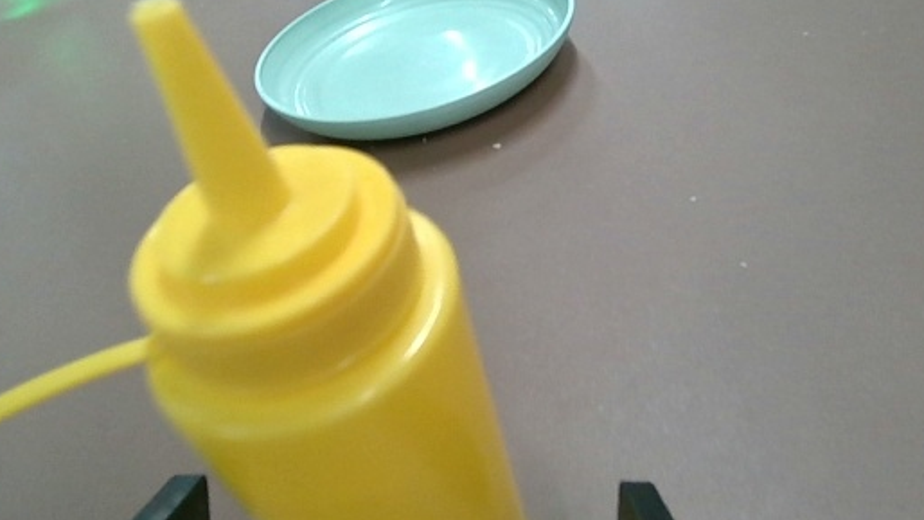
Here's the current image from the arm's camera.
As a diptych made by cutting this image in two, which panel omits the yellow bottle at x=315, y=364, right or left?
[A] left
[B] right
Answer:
B
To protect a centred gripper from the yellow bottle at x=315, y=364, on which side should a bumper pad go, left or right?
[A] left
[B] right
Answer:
A
